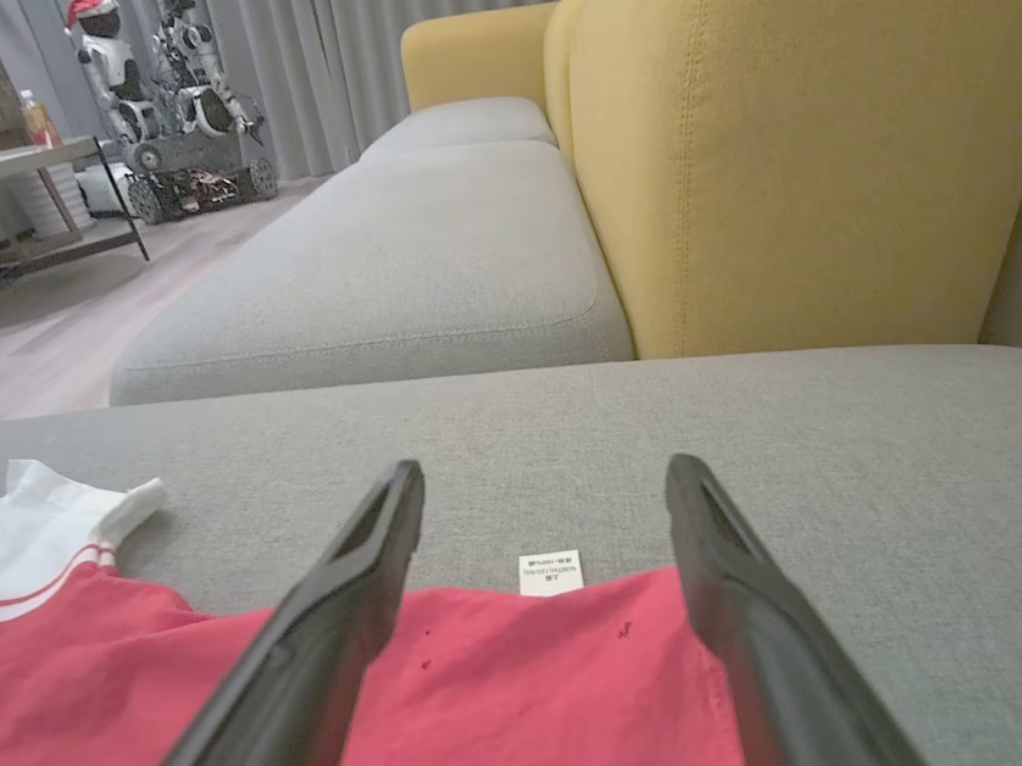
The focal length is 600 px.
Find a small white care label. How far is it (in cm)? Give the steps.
Pixel: (549, 571)
Edge pixels: (519, 577), (581, 570)
Size in the image = √((581 - 519)² + (577 - 570)²) = 62 px
Actual size ≈ 2.6 cm
Distance = focal length · actual size / size in the image = 600 · 2.6 / 62 = 25.2 cm
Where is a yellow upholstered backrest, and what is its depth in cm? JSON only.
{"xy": [809, 77], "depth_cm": 42.4}
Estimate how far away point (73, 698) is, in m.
0.208
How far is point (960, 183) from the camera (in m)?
0.463
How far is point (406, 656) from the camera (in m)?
0.213
